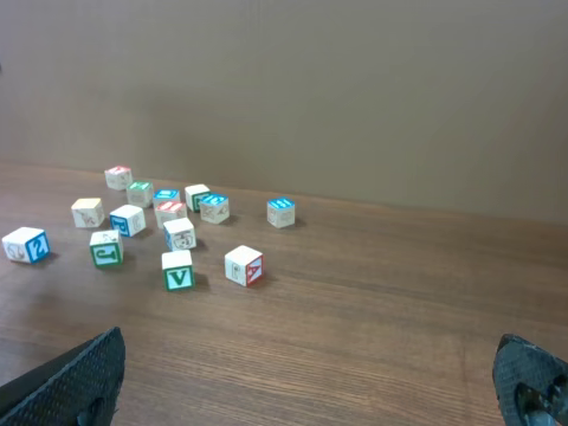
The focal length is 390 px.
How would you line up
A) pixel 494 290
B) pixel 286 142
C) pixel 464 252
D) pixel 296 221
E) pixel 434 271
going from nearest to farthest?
pixel 494 290, pixel 434 271, pixel 464 252, pixel 296 221, pixel 286 142

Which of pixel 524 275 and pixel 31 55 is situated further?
pixel 31 55

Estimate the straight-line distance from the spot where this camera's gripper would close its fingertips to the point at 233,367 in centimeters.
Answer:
24.5

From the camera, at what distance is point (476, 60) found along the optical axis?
0.482m

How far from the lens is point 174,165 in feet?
2.210

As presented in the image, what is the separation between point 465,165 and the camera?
0.543m

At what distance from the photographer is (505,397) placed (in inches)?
3.40

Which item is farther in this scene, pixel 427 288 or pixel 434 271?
pixel 434 271

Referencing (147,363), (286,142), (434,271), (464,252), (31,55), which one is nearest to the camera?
(147,363)

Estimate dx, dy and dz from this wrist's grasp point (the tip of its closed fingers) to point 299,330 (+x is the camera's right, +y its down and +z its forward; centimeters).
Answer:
(0.9, 7.4, 25.9)

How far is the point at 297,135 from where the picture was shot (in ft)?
1.942

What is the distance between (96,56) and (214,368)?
540 millimetres

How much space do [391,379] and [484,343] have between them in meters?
0.102

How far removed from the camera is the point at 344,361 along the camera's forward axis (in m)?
0.320

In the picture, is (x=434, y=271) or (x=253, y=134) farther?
(x=253, y=134)

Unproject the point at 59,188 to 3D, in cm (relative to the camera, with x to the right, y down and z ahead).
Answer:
(-35.9, -3.9, 63.8)

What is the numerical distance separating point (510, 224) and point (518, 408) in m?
0.539

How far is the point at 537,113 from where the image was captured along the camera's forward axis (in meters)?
0.488

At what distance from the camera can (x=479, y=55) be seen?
1.570 feet

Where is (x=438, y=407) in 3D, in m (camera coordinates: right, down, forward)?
(0.116, 0.146, 0.279)

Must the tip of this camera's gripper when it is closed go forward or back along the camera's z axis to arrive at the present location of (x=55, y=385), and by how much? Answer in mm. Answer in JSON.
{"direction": "back", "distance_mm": 22}

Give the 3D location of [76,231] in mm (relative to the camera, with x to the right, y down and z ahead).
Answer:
(-269, 24, 516)

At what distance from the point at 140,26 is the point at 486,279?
592 mm

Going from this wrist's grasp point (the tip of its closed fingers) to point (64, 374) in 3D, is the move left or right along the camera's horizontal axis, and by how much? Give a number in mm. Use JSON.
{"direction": "left", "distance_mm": 48}

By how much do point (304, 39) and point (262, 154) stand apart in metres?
0.184

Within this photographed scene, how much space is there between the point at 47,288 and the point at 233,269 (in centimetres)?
19.0

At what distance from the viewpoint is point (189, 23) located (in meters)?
0.561
